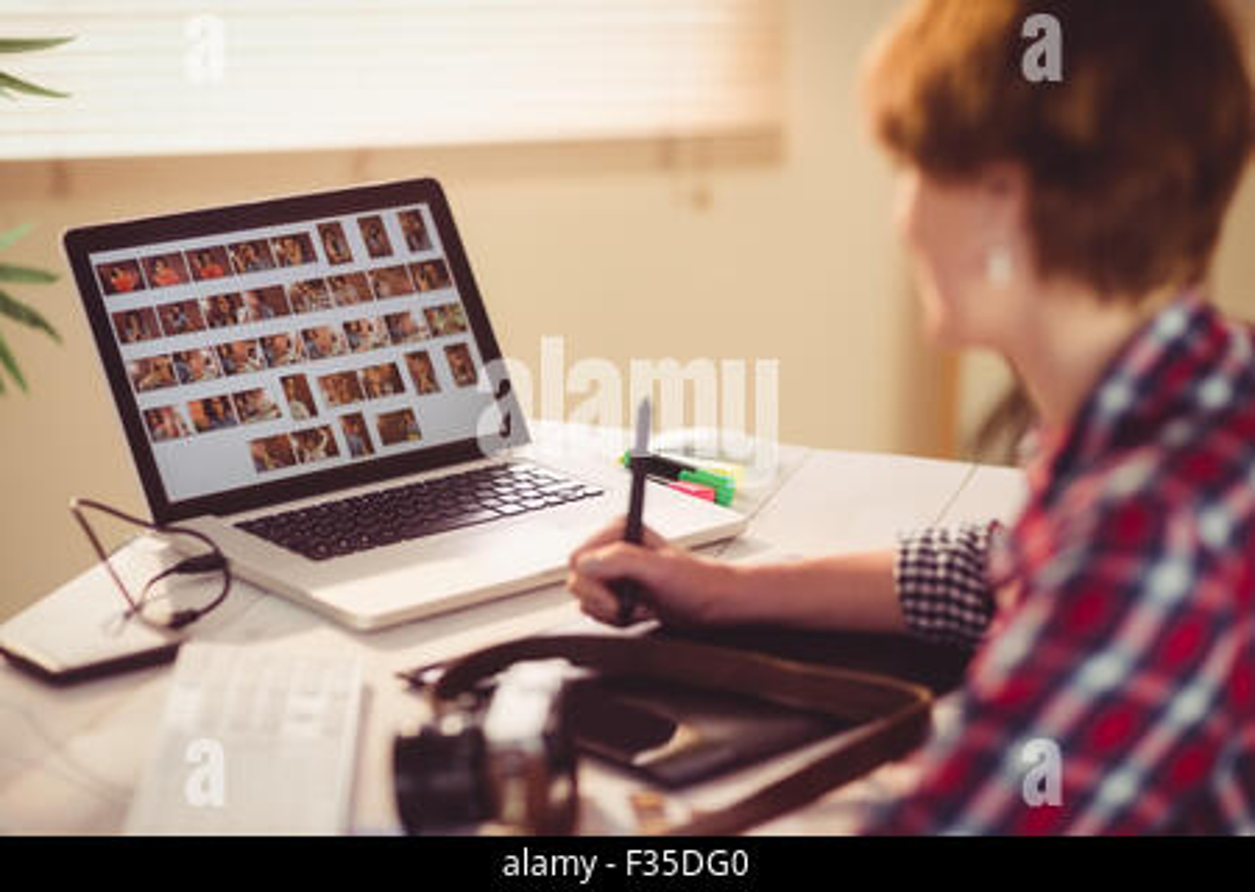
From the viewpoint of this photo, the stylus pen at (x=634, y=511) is 1.40 m away.
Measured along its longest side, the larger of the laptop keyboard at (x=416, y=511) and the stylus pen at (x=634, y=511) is the laptop keyboard.
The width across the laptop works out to 0.30 m.
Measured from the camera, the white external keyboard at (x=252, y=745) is 1.22 m away.
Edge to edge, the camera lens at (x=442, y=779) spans 0.05 m.
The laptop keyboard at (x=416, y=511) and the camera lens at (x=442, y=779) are 0.44 m apart.
